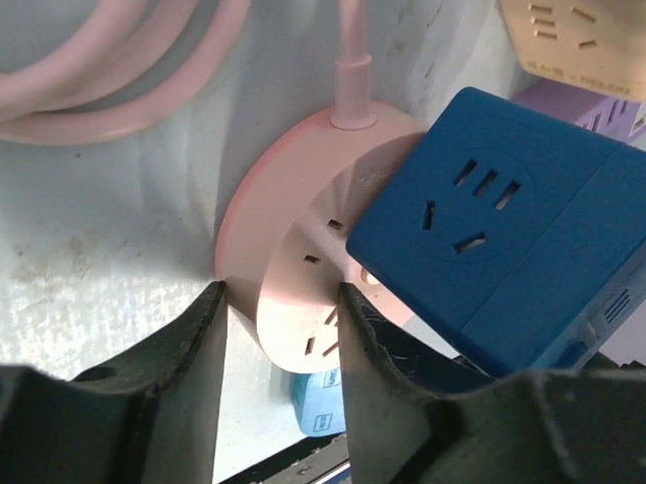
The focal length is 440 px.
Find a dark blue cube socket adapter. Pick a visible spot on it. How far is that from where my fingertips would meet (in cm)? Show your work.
Where the fingertips would meet: pixel (283, 293), depth ≈ 14.9 cm
Dark blue cube socket adapter: pixel (522, 232), depth ≈ 10.3 cm
Ahead = object depth − fingertip depth = 10.3 − 14.9 = -4.6 cm
Right of the fingertips ≈ 5.8 cm
Down from the fingertips ≈ -2.0 cm
Total distance = √(ahead² + right² + down²) = √((-4.6)² + 5.8² + (-2.0)²) = 7.7 cm
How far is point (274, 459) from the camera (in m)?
0.262
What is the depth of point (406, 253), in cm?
12.2
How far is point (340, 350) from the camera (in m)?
0.131
